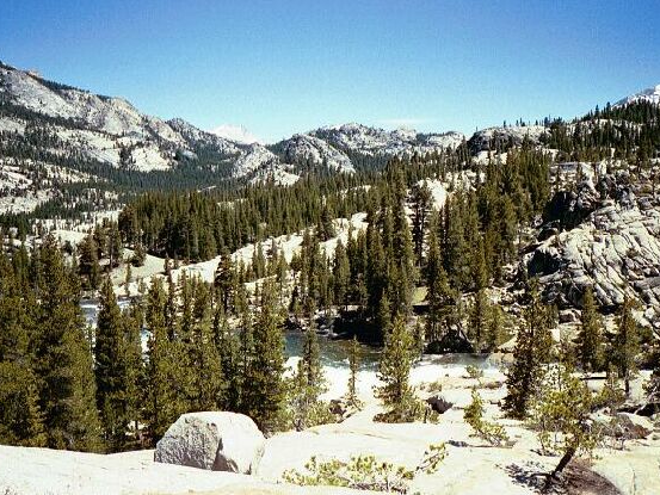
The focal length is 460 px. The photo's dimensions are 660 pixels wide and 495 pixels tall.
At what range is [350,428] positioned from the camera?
29441 millimetres

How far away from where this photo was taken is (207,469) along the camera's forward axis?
19.6 m

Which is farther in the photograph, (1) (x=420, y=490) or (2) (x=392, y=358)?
(2) (x=392, y=358)

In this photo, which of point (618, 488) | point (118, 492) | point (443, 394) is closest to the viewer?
point (118, 492)

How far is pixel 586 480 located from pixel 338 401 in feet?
136

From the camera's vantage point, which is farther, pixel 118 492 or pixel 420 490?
pixel 420 490

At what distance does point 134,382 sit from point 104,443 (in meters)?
6.15

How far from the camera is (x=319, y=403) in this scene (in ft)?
153

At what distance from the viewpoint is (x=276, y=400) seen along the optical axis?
44553mm

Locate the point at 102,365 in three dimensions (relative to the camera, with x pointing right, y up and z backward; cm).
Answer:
(-2489, -1292, -5008)

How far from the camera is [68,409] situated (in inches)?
1615

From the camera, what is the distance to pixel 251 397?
147 ft

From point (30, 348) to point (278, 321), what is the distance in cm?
2362

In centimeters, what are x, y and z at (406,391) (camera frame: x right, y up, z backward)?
(720, -1365, -4348)

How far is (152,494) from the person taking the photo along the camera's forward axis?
14.2 metres

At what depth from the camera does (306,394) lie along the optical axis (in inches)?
1885

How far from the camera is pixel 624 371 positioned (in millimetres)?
56391

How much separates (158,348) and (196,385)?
20.6ft

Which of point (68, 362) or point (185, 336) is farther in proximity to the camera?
point (185, 336)

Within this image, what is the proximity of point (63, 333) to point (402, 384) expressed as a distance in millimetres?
32518

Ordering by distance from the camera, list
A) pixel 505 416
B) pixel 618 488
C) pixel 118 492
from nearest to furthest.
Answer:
pixel 118 492
pixel 618 488
pixel 505 416

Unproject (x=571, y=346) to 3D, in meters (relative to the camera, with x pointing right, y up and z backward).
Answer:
(36.15, -14.89, -69.30)

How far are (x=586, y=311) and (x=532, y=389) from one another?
40.6m
